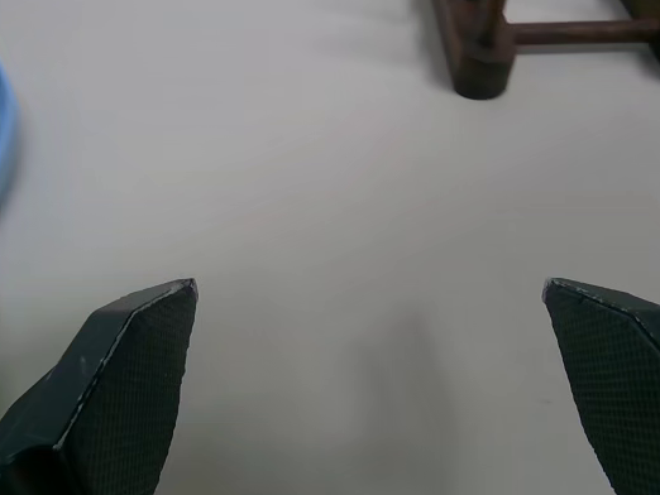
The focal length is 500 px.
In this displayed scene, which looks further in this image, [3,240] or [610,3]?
[610,3]

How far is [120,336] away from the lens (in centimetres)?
7.0

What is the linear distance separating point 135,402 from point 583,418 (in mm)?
75

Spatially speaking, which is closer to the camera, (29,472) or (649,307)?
(29,472)

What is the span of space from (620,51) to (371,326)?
186 mm

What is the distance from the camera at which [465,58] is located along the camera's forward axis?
0.203 meters

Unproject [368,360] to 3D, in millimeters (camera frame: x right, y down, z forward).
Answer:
(11, 32, 140)

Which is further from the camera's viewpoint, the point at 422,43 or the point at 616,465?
the point at 422,43

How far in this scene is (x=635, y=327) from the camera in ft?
0.245

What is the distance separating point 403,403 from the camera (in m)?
0.133

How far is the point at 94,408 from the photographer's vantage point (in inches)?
2.43

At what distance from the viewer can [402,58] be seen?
0.227m

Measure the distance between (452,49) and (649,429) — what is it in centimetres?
18.5

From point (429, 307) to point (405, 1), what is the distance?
18.0 cm

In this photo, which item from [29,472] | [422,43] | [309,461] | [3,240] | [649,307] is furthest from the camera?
[422,43]

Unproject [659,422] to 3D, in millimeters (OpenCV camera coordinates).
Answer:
(45, 24, 68)

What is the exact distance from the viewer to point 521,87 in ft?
0.700

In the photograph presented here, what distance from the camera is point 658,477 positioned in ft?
0.225

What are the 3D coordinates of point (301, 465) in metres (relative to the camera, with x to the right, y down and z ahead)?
(-0.007, 0.053, 0.121)

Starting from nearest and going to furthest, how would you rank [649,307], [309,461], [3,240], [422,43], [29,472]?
[29,472]
[649,307]
[309,461]
[3,240]
[422,43]

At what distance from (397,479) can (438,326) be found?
0.146 feet

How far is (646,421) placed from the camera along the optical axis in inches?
2.79
